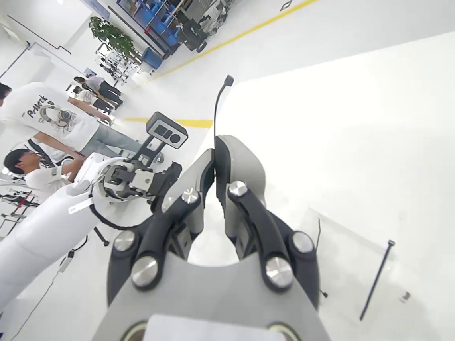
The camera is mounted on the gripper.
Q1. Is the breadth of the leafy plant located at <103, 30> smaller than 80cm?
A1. yes

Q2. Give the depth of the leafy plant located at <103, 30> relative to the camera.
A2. 464.7cm or so.

